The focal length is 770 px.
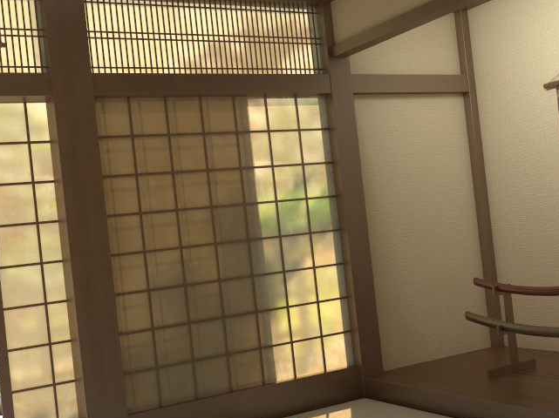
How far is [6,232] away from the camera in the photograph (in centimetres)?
461

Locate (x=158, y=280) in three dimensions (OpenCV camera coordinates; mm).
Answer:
(-785, 466, 4968)

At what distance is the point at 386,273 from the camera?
5893 millimetres

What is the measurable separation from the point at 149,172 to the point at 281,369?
1651 millimetres

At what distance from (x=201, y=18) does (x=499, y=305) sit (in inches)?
130

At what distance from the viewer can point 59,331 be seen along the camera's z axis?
186 inches

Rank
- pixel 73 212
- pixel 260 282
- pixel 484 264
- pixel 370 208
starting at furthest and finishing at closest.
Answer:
pixel 484 264 → pixel 370 208 → pixel 260 282 → pixel 73 212

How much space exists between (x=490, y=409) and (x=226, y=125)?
2486 mm

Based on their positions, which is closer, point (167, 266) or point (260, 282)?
point (167, 266)

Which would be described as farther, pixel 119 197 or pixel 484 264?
pixel 484 264

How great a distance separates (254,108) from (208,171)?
23.0 inches

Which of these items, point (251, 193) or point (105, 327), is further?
point (251, 193)

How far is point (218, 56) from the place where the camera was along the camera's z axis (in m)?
5.32

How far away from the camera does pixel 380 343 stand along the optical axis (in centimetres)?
581

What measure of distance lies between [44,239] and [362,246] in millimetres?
2280

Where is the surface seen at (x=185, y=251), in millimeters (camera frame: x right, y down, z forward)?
(-622, 279, 5079)

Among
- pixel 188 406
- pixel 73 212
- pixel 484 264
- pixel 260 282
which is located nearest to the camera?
pixel 73 212

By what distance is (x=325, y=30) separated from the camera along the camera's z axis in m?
5.68

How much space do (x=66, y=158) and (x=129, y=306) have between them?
3.31 ft

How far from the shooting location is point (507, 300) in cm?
532

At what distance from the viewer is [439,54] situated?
6337 millimetres

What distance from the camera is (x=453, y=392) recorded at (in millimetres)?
4916

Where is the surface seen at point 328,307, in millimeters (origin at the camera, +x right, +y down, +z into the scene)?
(353, 719, 5623)
